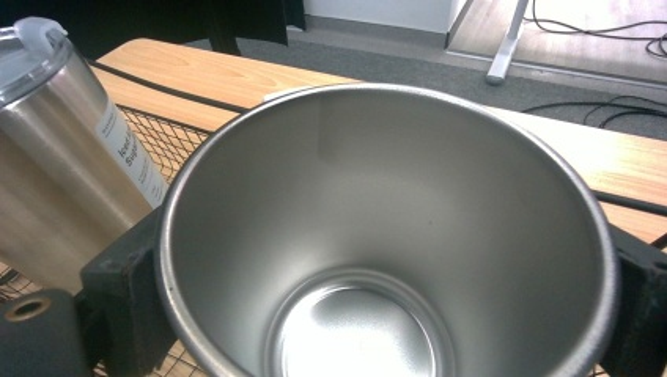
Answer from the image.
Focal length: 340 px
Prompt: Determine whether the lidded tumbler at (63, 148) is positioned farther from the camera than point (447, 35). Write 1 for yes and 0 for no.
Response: 0

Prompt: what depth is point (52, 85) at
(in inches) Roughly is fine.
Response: approx. 5 in

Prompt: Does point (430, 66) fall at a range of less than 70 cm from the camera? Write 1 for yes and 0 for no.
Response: 0

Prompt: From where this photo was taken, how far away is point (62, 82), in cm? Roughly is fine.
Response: approx. 14 cm

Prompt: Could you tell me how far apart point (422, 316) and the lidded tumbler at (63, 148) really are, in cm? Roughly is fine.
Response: approx. 16 cm

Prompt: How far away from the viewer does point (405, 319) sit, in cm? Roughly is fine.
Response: approx. 11 cm

